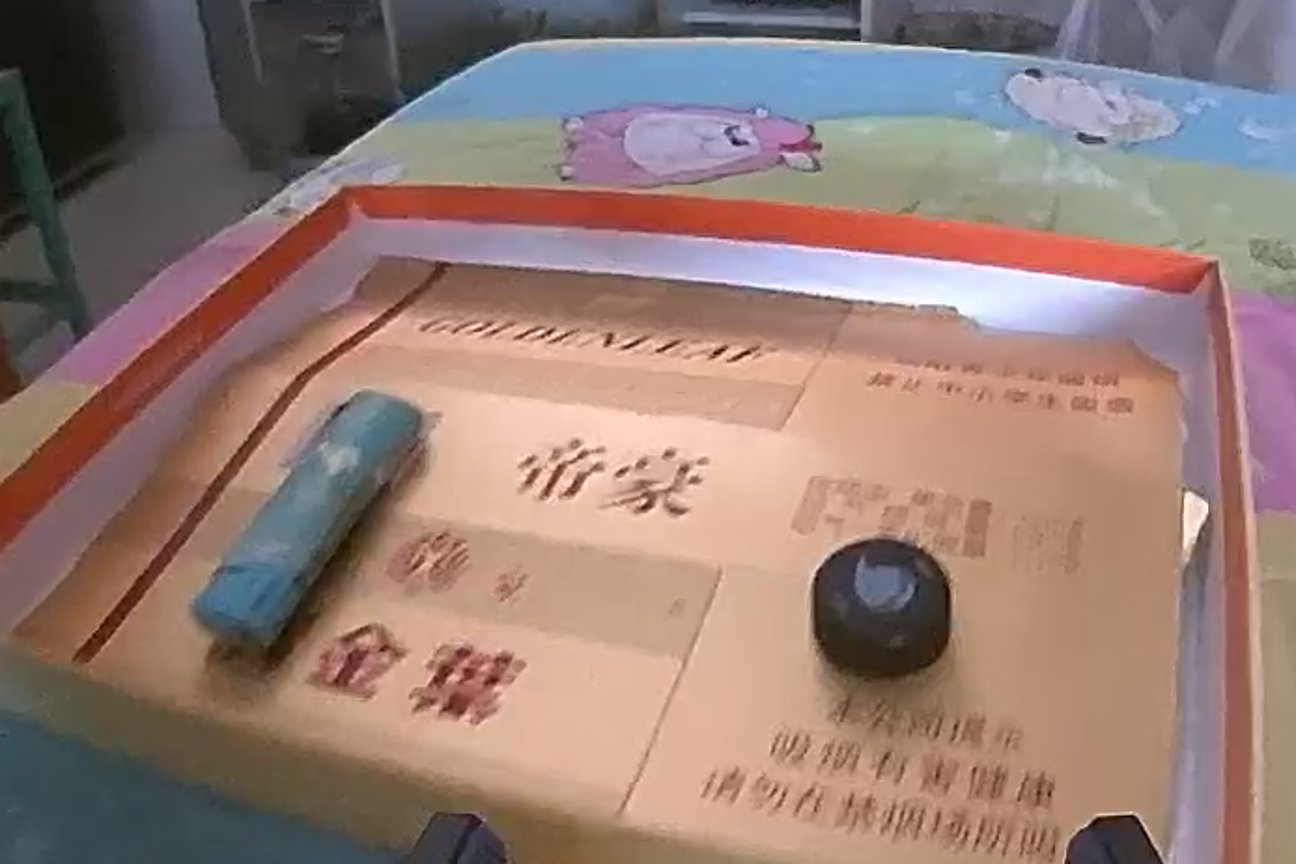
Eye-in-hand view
What width must the gripper clear to close on the round black knurled cap? I need it in centimeters.
Answer: 2.8 cm
Give me the range from the camera to the round black knurled cap. I need it in centimeters.
Answer: 23.7 cm
